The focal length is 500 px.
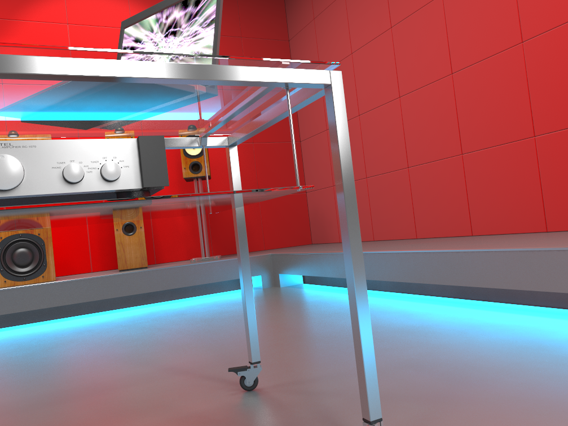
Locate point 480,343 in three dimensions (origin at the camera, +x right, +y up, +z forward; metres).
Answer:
(0.60, -0.40, 1.53)

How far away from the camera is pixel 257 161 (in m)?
4.65

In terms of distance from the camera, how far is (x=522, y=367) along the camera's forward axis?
1.27 meters

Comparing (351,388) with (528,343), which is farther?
(528,343)

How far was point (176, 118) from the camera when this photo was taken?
111 cm

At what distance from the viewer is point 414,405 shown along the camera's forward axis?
1087 millimetres

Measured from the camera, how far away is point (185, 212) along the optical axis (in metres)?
1.12

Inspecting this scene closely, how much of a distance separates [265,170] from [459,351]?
3.37 m

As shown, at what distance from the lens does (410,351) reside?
5.01 feet

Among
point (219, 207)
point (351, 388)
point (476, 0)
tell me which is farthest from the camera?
point (476, 0)

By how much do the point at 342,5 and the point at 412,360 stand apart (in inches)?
132

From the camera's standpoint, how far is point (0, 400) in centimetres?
150

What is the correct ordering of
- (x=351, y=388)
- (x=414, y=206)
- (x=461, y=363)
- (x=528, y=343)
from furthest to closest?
(x=414, y=206), (x=528, y=343), (x=461, y=363), (x=351, y=388)

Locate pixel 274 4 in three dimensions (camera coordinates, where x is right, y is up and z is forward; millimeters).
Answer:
(-88, 2022, 4861)

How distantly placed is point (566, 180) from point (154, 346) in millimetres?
2093

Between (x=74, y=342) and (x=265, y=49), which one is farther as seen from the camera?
(x=265, y=49)

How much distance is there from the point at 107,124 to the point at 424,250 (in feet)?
5.20

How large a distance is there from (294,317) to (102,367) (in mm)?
903

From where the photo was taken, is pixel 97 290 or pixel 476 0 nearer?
pixel 476 0

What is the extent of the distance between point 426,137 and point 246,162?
5.97ft

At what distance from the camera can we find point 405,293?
2.70 m

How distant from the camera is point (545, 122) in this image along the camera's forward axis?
100 inches

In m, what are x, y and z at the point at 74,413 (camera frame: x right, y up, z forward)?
(-0.54, -0.52, 1.30)
